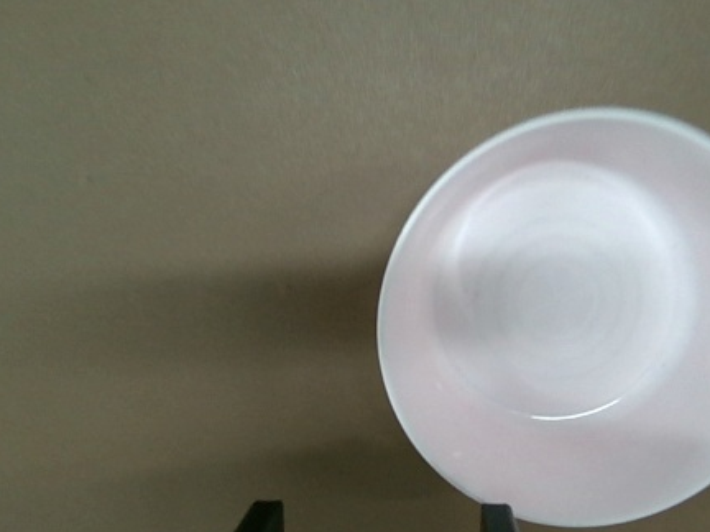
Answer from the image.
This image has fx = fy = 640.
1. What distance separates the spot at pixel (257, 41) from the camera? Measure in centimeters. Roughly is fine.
21
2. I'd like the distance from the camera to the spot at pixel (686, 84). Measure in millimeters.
197
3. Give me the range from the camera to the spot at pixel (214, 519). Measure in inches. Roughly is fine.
9
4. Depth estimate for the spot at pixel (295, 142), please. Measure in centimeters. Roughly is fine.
21
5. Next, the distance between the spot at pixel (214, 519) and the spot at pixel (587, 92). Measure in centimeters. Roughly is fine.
20
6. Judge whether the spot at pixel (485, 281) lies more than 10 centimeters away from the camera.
yes
